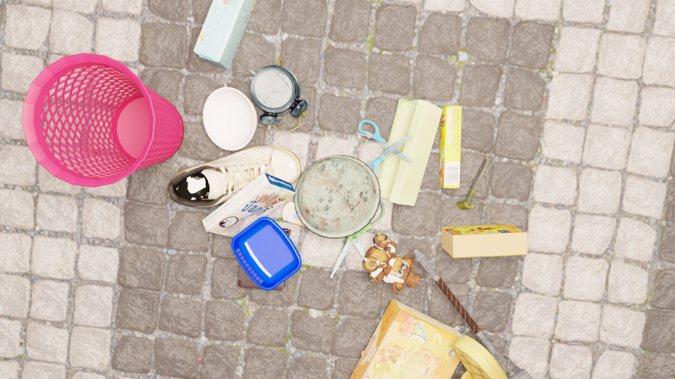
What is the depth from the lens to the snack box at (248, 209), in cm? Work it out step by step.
Edge pixels: (211, 233), (284, 180)
Real size parallel to the image plane: about 15.6 cm
Size in the image = sqrt((284 - 211)^2 + (233 - 180)^2) = 90 px
Focal length: about 480 px
Distance from the camera = focal length * real size / size in the image = 480 * 15.6 / 90 = 83.2 cm
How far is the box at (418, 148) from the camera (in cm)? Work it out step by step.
Edge pixels: (422, 100), (394, 203)
Real size parallel to the image plane: about 19.3 cm
Size in the image = sqrt((422 - 394)^2 + (203 - 100)^2) = 107 px
Distance from the camera = focal length * real size / size in the image = 480 * 19.3 / 107 = 86.6 cm
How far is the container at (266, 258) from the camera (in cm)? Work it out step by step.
Edge pixels: (234, 236), (283, 285)
Real size parallel to the image plane: about 12.3 cm
Size in the image = sqrt((283 - 234)^2 + (285 - 236)^2) = 69 px
Distance from the camera = focal length * real size / size in the image = 480 * 12.3 / 69 = 85.6 cm
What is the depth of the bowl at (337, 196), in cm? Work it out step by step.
Edge pixels: (294, 198), (380, 198)
Real size parallel to the image plane: about 15.2 cm
Size in the image = 380 - 294 = 86 px
Distance from the camera = focal length * real size / size in the image = 480 * 15.2 / 86 = 84.8 cm
